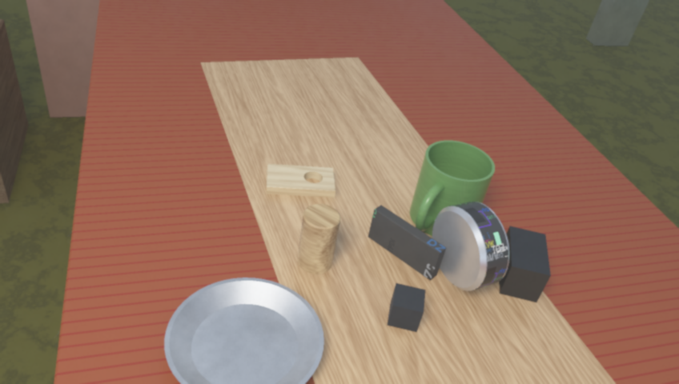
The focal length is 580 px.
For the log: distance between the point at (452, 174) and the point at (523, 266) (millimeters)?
152 mm.
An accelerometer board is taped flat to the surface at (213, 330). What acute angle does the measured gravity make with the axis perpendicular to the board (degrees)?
0°.
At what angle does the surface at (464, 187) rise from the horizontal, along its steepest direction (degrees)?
90°.
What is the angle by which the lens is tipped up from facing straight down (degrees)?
52°.
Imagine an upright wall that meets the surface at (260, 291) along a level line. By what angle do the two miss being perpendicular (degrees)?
35°.
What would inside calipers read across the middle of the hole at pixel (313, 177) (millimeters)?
23 mm.
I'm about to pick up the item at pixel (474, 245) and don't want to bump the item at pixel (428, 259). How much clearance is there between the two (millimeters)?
5 mm.
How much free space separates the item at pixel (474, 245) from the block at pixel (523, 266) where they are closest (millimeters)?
10 mm.
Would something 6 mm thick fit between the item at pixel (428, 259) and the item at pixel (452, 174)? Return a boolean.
True
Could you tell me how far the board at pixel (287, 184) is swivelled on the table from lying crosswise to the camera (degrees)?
4°.
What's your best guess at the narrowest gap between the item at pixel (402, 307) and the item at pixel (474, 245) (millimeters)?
47 mm.
